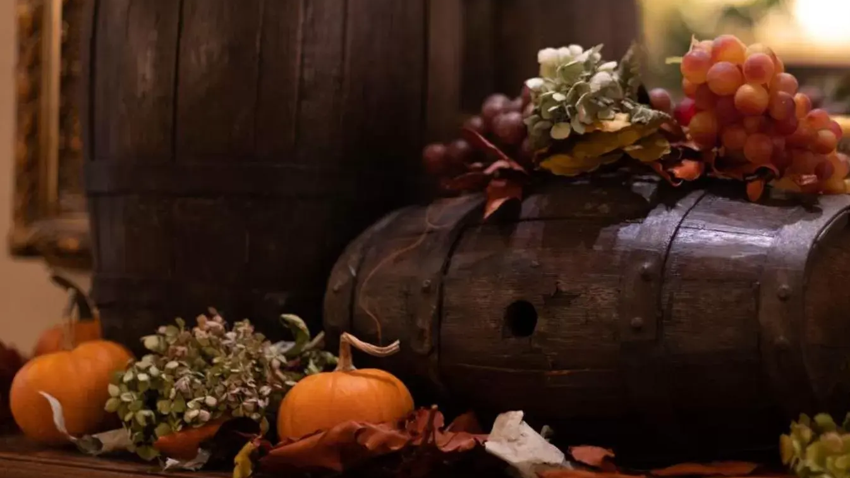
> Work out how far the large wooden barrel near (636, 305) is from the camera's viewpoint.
113.0 centimetres.
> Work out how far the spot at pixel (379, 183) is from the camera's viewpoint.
133.3 centimetres.
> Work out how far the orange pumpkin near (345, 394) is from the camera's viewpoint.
115.9 centimetres.
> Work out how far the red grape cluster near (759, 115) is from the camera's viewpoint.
118.2 centimetres.
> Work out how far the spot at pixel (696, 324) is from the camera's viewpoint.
111.9 centimetres.
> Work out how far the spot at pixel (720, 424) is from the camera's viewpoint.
113.7 centimetres.
